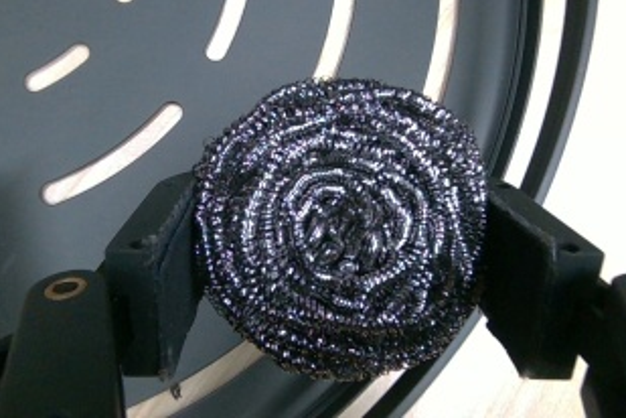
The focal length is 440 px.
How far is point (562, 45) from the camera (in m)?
0.14
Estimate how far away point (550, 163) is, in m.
0.12
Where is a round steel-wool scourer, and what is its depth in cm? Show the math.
Pixel: (341, 177)
Endpoints: (340, 80), (340, 378)
Size in pixels = 378 − 80 = 298 px
Actual size ≈ 5.5 cm
Distance from the camera = focal length × actual size / size in pixels = 440 × 5.5 / 298 = 8.1 cm
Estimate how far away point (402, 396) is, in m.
0.12
